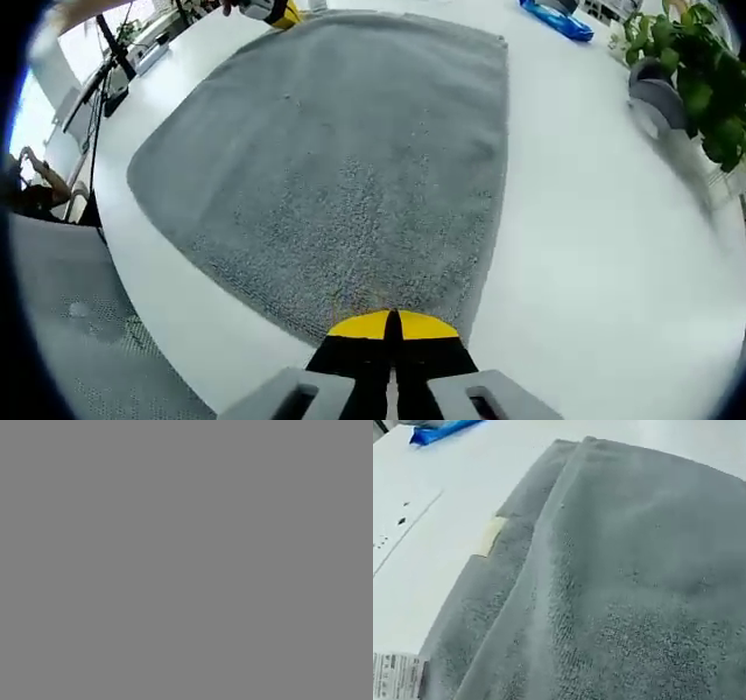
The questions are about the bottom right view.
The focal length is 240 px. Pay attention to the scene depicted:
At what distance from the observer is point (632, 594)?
12.9 centimetres

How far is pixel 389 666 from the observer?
0.317 ft

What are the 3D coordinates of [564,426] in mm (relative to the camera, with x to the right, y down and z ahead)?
(16, -194, 304)

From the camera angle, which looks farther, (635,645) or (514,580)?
(514,580)

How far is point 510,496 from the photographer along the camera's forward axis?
211mm

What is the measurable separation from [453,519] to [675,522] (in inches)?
7.38

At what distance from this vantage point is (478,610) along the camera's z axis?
133 millimetres

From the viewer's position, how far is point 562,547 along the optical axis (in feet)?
0.49

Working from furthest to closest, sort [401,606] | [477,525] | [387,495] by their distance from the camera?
[387,495]
[477,525]
[401,606]

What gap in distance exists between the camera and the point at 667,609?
12.2cm

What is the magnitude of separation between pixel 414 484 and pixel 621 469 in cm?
25.3

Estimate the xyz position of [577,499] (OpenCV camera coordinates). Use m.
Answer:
(0.015, -0.046, 0.180)

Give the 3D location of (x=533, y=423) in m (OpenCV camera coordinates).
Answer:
(-0.027, -0.212, 0.323)

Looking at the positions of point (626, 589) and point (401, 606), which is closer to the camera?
point (626, 589)

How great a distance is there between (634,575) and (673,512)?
73 mm

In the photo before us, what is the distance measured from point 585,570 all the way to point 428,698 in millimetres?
118

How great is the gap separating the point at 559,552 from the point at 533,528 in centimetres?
3.5

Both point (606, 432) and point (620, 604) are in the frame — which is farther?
point (606, 432)

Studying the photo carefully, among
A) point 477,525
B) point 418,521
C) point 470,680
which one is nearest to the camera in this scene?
point 470,680

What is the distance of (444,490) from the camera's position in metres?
0.24

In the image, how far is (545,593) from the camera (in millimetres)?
132

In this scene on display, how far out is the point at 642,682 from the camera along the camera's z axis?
10.0 cm
